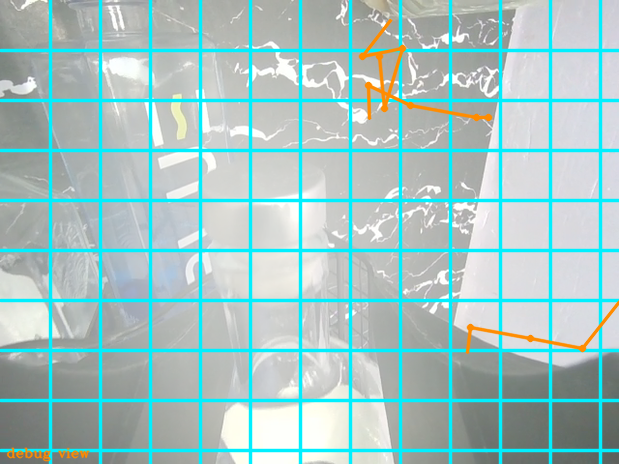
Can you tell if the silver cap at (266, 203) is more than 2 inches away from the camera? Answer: yes
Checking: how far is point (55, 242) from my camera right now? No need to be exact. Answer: Roughly 6 inches from the viewpoint.
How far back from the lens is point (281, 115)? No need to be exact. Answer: Its depth is about 11 inches.
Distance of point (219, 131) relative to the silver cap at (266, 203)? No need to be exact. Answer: It's about 4 inches.
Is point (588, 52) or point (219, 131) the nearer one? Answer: Point (219, 131) is nearer.
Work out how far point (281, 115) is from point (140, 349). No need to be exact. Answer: 9 inches
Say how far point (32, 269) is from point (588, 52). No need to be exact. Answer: They're about 17 inches apart.
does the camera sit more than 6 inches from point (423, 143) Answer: yes
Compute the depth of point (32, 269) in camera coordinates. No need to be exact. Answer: It's 6 inches away.
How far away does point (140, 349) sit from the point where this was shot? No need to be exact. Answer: It's about 3 inches away.
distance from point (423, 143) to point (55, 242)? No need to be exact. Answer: They're about 12 inches apart.
